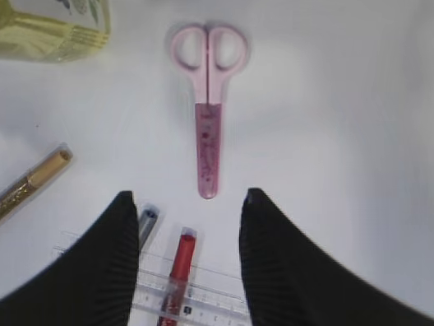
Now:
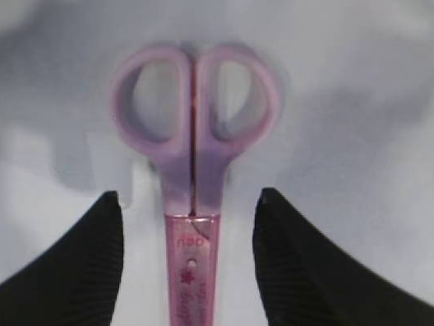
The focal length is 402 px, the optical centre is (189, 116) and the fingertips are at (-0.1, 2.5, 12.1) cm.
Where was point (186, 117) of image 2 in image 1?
[204, 58]
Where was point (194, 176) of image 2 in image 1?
[208, 85]
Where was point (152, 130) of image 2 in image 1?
[189, 63]
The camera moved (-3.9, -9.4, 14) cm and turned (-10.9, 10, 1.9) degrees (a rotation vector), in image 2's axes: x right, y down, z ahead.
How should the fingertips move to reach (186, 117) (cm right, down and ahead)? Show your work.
In image 1: (204, 58)
Lens distortion: small
Corrected for the turn = (204, 58) rotated by (10.9, -10, -1.9) degrees = (129, -24)
Parallax in y = -24 − 117 = -141 px
Pixels from centre = -24 − 116 = -140 px
Depth = (focal length × move down − pixels from centre × move ahead) ÷ parallax = (402 × (-9.4) − (-140) × 14) ÷ (-141) = (-3778.8 − (-1960)) ÷ (-141) = -1818.8 ÷ (-141) = 12.9 cm
Right of the camera = (x − centre x) × depth ÷ focal length = (186 − 189) × 12.9 ÷ 402 = -0.1 cm
Down from the camera = (y − centre y) × depth ÷ focal length = (117 − 116) × 12.9 ÷ 402 = 0.0 cm
Offset = (right, down, depth) − fingertips = (-0.1, 0.0, 12.9) − (-0.1, 2.5, 12.1) = (0.0, -2.5, 0.8) cm
Between the fingers? no
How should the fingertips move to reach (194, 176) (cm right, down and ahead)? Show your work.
In image 1: (208, 85)
Lens distortion: small
Corrected for the turn = (208, 85) rotated by (10.9, -10, -1.9) degrees = (134, 6)
Parallax in y = 6 − 176 = -170 px
Pixels from centre = 6 − 116 = -110 px
Depth = (focal length × move down − pixels from centre × move ahead) ÷ parallax = (402 × (-9.4) − (-110) × 14) ÷ (-170) = (-3778.8 − (-1540)) ÷ (-170) = -2238.8 ÷ (-170) = 13.2 cm
Right of the camera = (x − centre x) × depth ÷ focal length = (194 − 189) × 13.2 ÷ 402 = 0.2 cm
Down from the camera = (y − centre y) × depth ÷ focal length = (176 − 116) × 13.2 ÷ 402 = 2.0 cm
Offset = (right, down, depth) − fingertips = (0.2, 2.0, 13.2) − (-0.1, 2.5, 12.1) = (0.3, -0.5, 1.1) cm
Between the fingers? maybe
